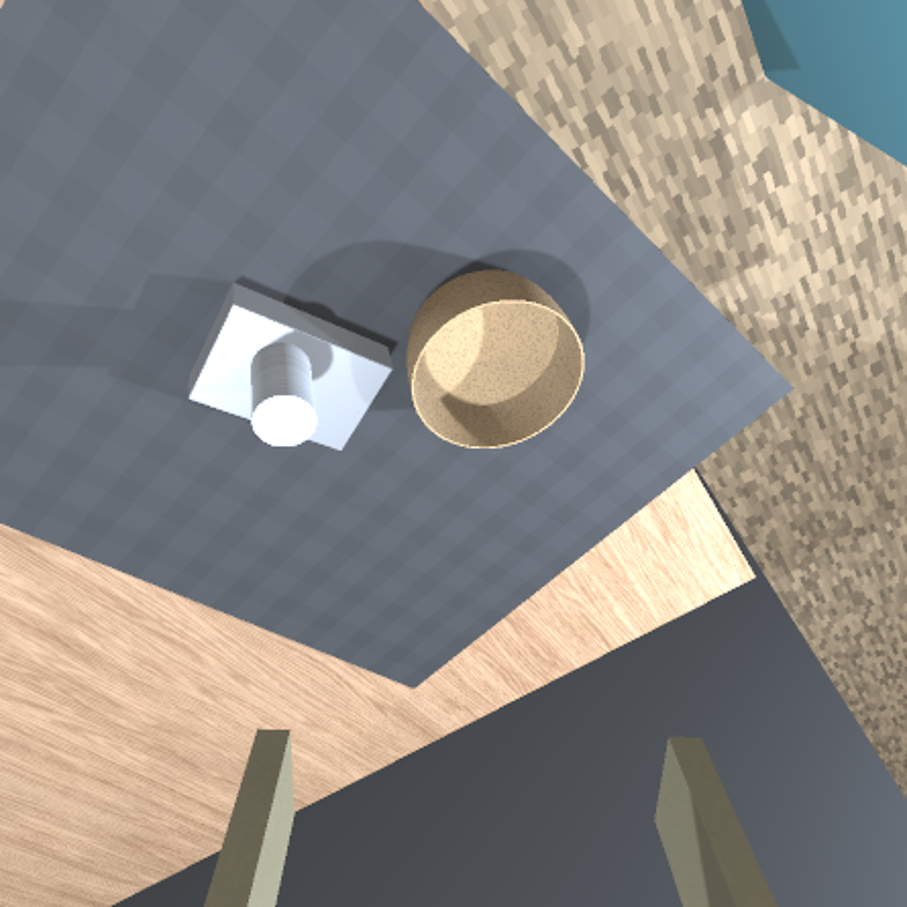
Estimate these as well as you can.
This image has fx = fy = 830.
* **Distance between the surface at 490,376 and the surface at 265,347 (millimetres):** 135
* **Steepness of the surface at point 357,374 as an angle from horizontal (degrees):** 0
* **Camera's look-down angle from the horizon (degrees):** 49
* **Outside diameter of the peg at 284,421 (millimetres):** 31
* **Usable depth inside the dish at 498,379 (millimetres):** 36
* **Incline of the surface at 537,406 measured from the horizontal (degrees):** 86
